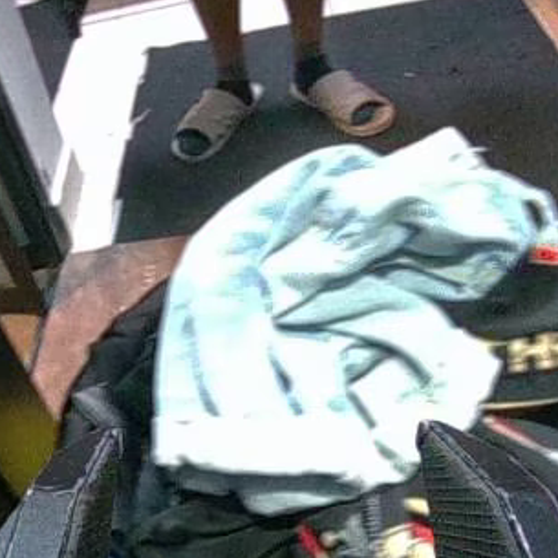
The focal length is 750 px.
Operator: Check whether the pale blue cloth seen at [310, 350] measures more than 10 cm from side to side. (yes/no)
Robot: Yes.
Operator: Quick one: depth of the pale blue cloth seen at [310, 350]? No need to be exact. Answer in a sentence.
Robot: From where the picture was taken, the pale blue cloth seen at [310, 350] is about 0.35 m away.
